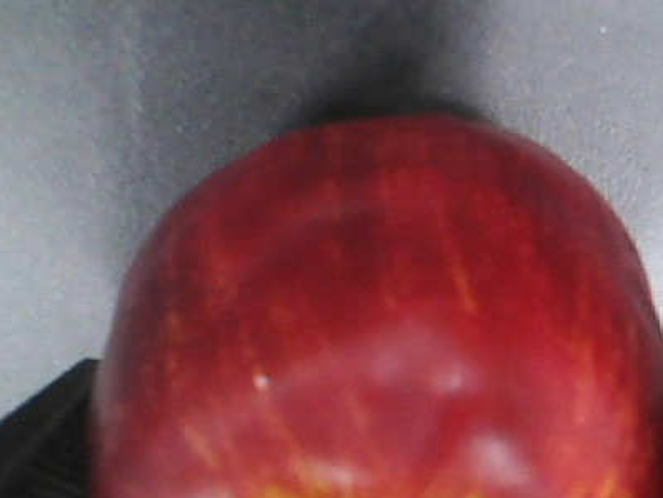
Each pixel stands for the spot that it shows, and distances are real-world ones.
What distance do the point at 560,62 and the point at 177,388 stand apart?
3.30 inches

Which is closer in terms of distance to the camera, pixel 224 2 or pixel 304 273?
pixel 304 273

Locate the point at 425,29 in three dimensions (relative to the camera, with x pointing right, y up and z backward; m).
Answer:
(0.015, 0.035, -0.131)

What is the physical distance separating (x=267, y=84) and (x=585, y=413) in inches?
3.09

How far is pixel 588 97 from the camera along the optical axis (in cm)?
13.4

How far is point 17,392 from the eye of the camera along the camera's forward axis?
0.539 ft

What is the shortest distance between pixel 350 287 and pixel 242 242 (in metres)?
0.015

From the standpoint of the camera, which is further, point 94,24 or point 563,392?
point 94,24

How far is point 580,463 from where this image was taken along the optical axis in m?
0.081

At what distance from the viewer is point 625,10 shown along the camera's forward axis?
12.8 centimetres

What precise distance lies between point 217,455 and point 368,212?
2.9cm

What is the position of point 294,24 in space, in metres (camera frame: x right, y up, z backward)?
(-0.006, 0.036, -0.132)

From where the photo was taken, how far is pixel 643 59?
5.17 inches

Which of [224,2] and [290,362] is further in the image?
[224,2]

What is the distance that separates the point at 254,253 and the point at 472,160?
0.028 meters

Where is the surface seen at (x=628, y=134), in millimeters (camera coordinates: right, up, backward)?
(50, 19, -137)

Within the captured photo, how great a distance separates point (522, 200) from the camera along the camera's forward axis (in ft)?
0.304

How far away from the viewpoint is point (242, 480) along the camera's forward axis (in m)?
0.081

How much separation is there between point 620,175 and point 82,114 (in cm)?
9.1

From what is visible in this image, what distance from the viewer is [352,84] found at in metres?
0.136

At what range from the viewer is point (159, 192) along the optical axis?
14.5 cm
